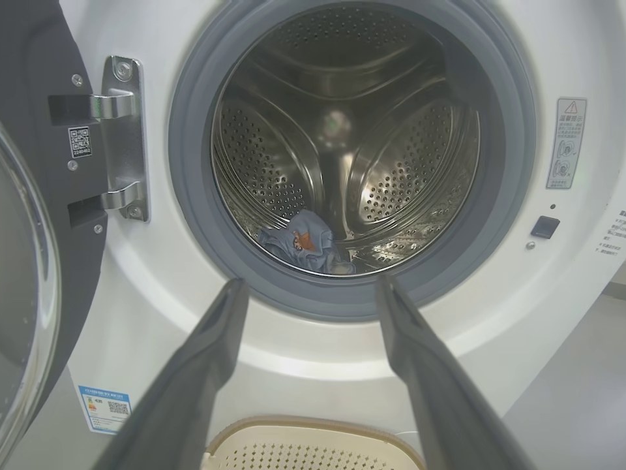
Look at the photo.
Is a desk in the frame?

No.

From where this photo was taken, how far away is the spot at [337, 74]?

57.1 centimeters.

